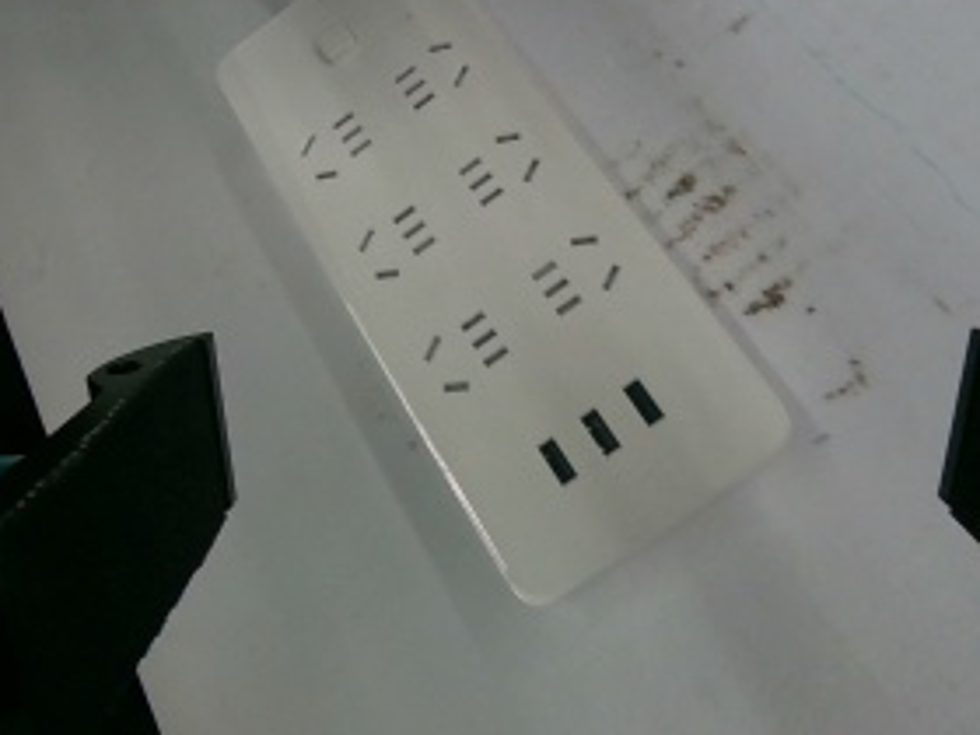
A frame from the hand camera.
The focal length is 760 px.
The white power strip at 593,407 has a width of 8.5 cm.
